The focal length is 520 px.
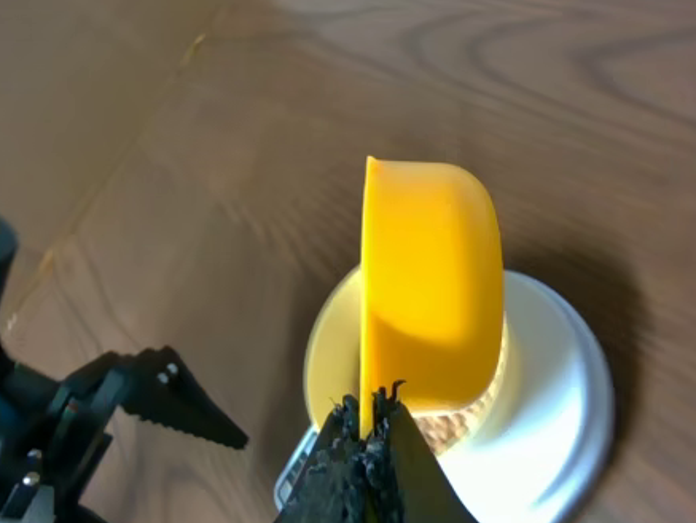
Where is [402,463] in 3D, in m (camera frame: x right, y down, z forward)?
(0.008, 0.028, 0.071)

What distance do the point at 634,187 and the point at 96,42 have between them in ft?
2.643

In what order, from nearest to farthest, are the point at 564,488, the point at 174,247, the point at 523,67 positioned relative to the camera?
1. the point at 564,488
2. the point at 523,67
3. the point at 174,247

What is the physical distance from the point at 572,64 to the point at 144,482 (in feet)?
1.657

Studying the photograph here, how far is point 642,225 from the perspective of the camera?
292mm

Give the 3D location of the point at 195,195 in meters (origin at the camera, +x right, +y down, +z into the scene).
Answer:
(-0.192, -0.083, 0.654)

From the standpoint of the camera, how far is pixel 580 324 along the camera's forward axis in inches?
10.57

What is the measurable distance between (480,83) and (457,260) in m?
0.354

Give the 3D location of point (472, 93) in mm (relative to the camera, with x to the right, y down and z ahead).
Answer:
(103, -138, 424)

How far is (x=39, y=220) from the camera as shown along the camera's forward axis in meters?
0.856

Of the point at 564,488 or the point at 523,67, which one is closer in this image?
the point at 564,488

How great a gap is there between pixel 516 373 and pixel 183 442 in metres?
0.331

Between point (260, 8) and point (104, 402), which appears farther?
point (260, 8)

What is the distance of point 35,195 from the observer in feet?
2.751

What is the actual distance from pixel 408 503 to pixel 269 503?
350 millimetres

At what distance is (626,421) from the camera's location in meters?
0.256

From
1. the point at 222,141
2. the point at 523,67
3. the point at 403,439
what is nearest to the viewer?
the point at 403,439

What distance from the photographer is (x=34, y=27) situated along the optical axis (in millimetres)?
754

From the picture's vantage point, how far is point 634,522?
0.777 ft

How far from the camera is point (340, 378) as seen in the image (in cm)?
30.0

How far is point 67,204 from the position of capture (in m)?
0.869

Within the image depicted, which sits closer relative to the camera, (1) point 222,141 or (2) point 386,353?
(2) point 386,353

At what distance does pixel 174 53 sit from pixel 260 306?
0.593 meters
